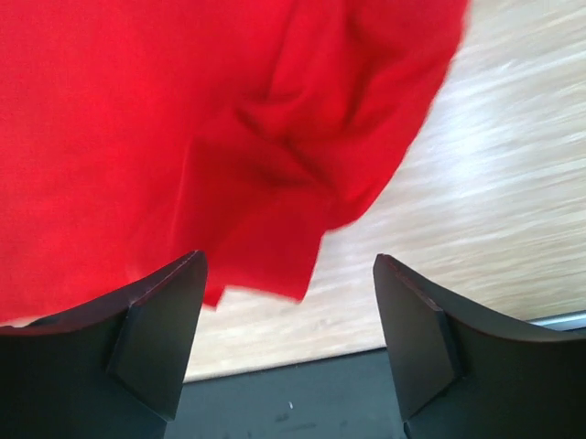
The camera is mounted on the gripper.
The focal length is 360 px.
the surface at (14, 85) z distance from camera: 248 millimeters
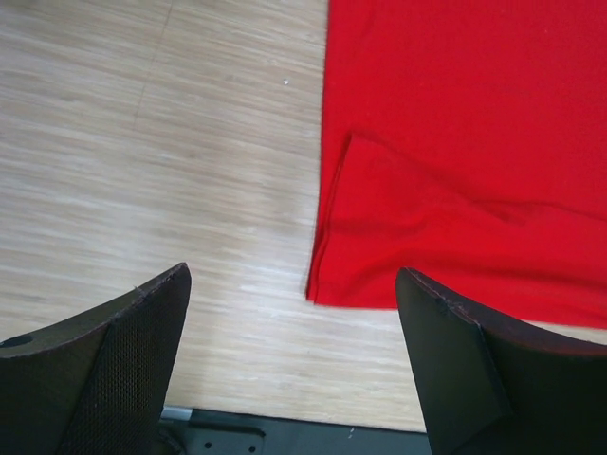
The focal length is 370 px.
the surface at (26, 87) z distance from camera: 282 millimeters
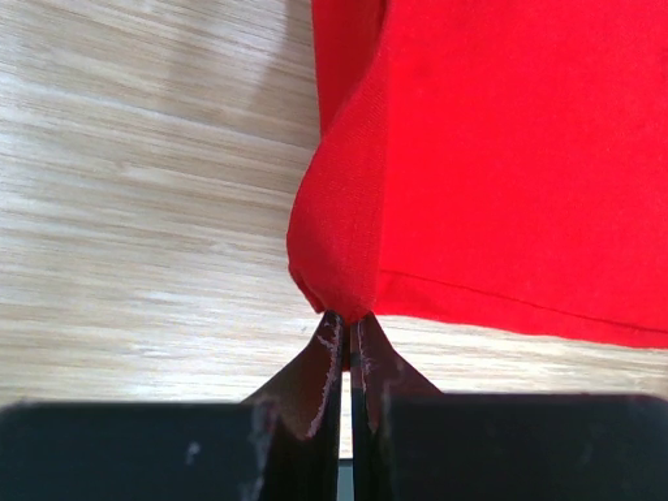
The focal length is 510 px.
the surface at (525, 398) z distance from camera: 34 millimeters
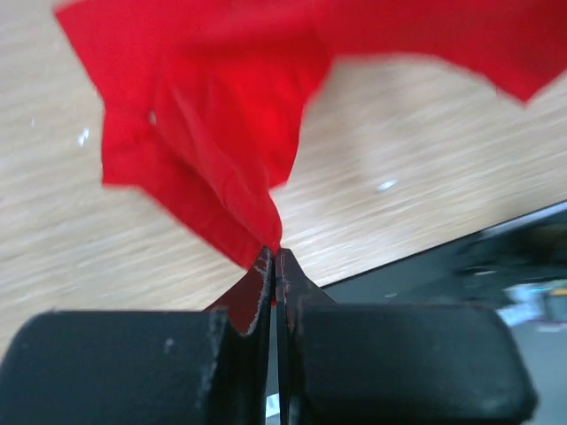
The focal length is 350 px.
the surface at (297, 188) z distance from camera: 433 millimeters
